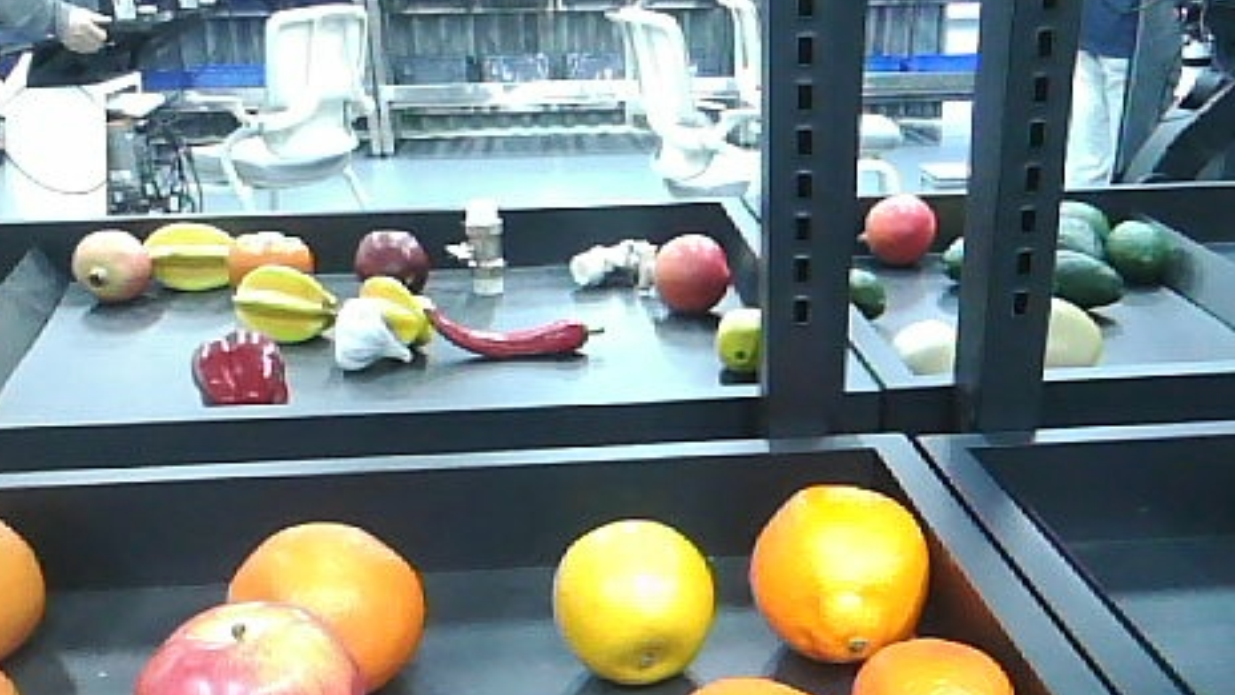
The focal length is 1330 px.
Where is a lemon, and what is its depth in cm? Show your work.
Position in the image: (634, 584)
Endpoints: (634, 520), (634, 683)
Apparent span = 683 - 520 = 163 px
Physical span ~ 8.1 cm
Distance = focal length * physical span / apparent span = 1330 * 8.1 / 163 = 66.1 cm
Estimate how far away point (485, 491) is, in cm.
79.2
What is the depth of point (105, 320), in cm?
133.3
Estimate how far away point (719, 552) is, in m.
0.819
